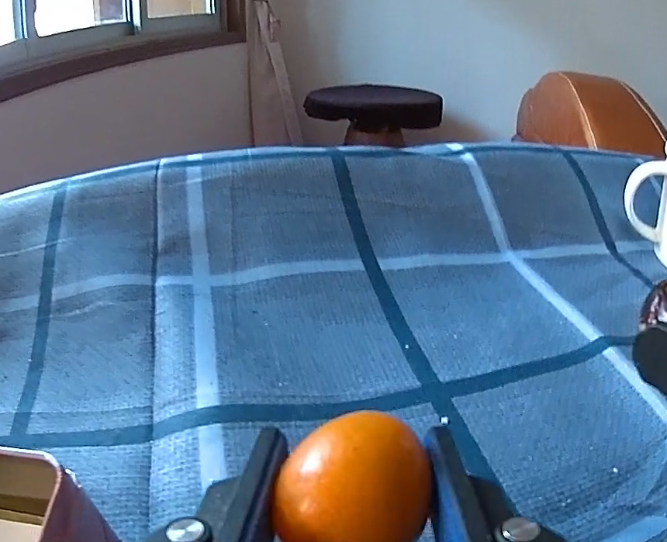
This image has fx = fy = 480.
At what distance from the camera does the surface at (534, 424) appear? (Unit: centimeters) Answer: Roughly 19.0 centimeters.
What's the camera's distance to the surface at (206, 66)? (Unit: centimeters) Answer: Roughly 183.9 centimeters.
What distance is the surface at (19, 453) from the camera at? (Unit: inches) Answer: Roughly 4.7 inches.
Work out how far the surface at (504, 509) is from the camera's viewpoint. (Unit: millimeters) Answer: Roughly 79 millimeters.
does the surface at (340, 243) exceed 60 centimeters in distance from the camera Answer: No.
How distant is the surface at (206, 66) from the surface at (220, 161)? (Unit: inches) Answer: Roughly 69.7 inches.
